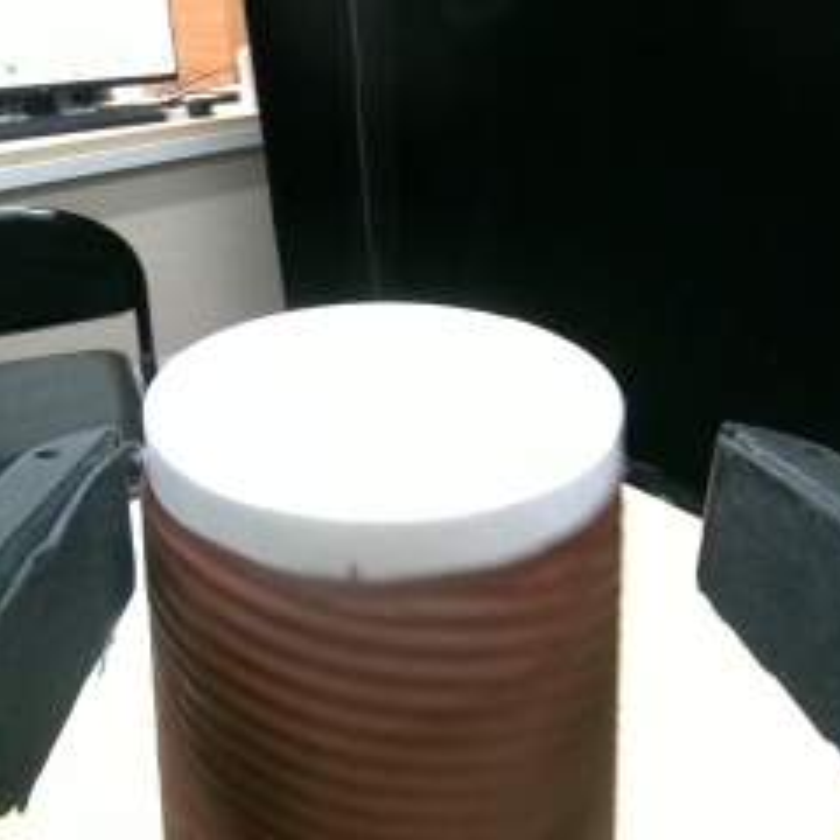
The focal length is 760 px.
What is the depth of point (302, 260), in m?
1.473
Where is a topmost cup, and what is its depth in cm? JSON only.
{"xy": [383, 568], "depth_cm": 8.5}
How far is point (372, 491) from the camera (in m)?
0.088
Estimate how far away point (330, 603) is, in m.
0.087
